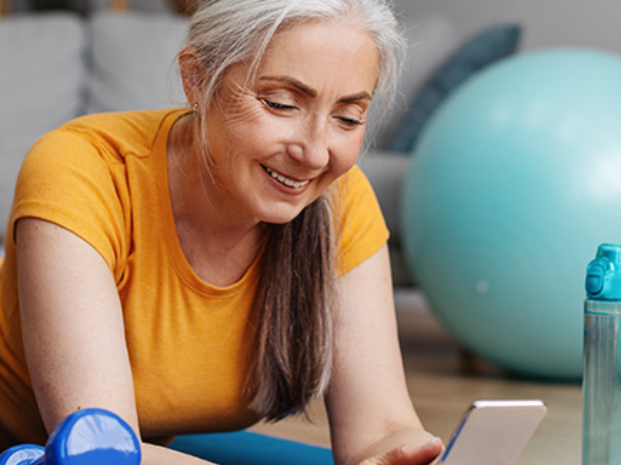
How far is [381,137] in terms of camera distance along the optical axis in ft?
12.3

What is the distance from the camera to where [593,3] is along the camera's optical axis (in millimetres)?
4313

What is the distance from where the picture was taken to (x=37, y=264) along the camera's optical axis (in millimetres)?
1155

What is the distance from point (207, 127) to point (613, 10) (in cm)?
335

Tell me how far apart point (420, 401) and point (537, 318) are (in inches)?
11.9

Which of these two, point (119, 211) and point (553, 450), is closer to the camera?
point (119, 211)

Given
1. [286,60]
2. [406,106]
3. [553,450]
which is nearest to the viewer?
[286,60]

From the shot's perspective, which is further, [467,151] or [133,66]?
[133,66]

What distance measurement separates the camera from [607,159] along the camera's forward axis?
2332mm

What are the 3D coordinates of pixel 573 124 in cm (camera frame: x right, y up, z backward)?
(52, 21, -236)

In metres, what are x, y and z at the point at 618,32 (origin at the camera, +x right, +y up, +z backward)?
(1.09, 0.71, -4.24)

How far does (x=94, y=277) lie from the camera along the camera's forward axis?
115cm

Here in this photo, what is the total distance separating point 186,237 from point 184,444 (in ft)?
1.78

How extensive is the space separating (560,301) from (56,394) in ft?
4.62

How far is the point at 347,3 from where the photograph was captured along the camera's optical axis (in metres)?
1.15

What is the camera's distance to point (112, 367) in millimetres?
1119

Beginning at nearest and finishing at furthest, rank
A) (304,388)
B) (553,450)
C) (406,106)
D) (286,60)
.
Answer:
(286,60) → (304,388) → (553,450) → (406,106)

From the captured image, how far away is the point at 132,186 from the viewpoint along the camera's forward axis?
1.26 meters

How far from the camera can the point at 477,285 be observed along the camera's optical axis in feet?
7.94

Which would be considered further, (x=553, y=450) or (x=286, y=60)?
(x=553, y=450)

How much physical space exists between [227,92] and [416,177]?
1504 millimetres

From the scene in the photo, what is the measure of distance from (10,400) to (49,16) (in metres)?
2.86

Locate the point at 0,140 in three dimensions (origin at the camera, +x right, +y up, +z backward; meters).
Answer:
(-0.98, 0.29, -3.79)
